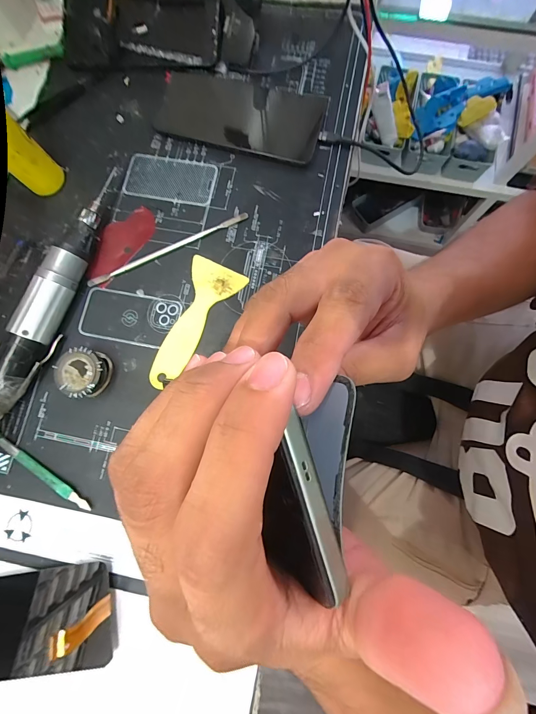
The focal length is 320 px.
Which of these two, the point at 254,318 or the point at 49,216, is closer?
the point at 254,318

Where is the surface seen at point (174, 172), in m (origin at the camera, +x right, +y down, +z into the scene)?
(-0.092, -0.183, 0.312)

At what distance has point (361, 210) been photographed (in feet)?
3.429

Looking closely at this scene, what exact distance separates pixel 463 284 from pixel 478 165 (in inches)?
29.90

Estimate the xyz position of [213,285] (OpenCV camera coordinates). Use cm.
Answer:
(-5.0, -6.7, 29.6)

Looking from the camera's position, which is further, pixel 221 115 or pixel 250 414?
pixel 221 115

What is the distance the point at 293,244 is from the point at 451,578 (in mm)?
445

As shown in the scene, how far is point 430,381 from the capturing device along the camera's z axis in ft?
1.607

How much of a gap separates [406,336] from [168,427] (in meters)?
0.127

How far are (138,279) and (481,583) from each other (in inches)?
20.84

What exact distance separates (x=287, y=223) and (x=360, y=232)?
2.927ft

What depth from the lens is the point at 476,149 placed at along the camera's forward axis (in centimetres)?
73.0

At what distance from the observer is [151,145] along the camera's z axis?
1.043 feet

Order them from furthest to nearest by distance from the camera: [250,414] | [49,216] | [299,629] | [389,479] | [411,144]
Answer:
[411,144] → [389,479] → [49,216] → [299,629] → [250,414]

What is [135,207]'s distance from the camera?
1.017ft

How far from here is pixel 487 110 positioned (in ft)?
2.340

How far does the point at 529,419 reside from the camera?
0.253 meters

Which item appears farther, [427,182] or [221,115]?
[427,182]

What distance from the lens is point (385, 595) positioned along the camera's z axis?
0.288 feet

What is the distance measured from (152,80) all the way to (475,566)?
662 mm

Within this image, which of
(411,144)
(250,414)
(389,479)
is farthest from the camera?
(411,144)

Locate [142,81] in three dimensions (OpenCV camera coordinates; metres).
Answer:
(-0.128, -0.284, 0.322)

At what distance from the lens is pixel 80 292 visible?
30.0 cm
